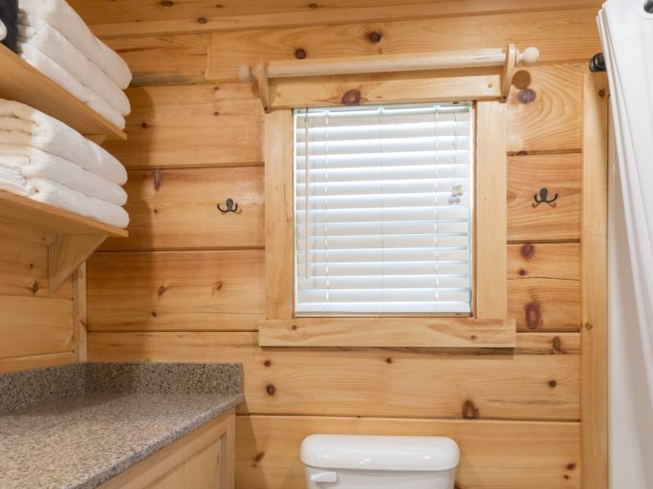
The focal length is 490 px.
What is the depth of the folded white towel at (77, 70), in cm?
110.9
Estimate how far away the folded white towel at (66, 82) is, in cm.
111.2
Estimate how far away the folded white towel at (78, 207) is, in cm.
112.5
